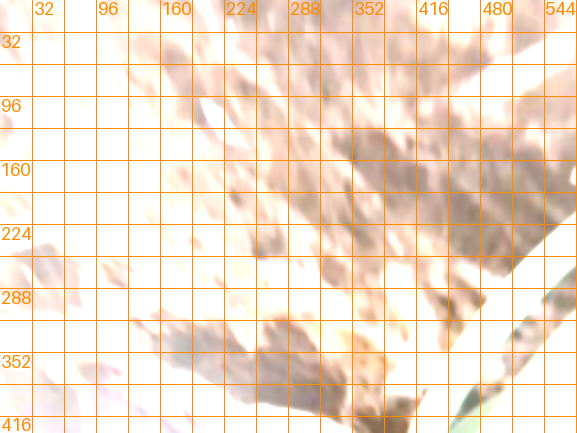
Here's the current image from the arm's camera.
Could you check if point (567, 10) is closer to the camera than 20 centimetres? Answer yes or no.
yes
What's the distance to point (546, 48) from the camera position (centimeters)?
10.4 centimetres
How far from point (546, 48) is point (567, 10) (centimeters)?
0.8 centimetres
